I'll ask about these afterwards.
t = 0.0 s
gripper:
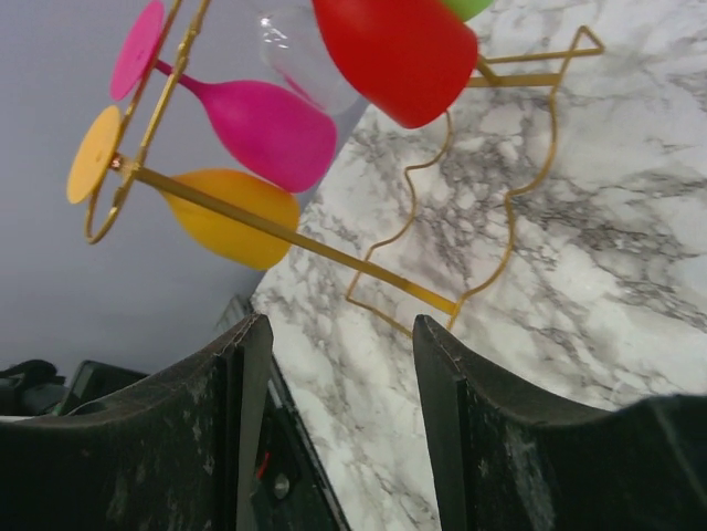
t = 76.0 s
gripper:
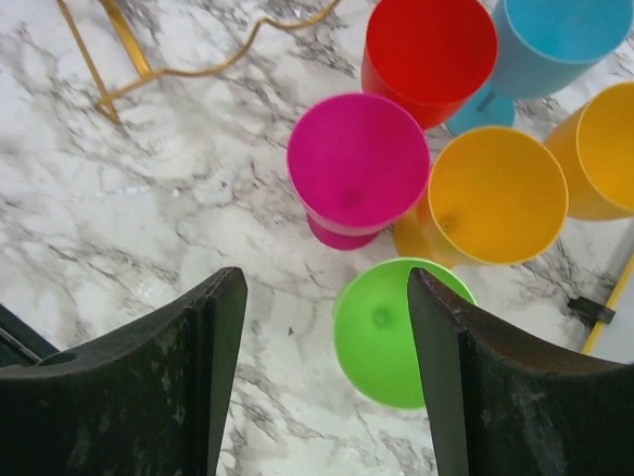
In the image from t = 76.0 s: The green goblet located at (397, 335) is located 15cm from the end effector's fingertips.
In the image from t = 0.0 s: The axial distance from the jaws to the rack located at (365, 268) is 19cm.
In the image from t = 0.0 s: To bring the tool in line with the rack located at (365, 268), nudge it right.
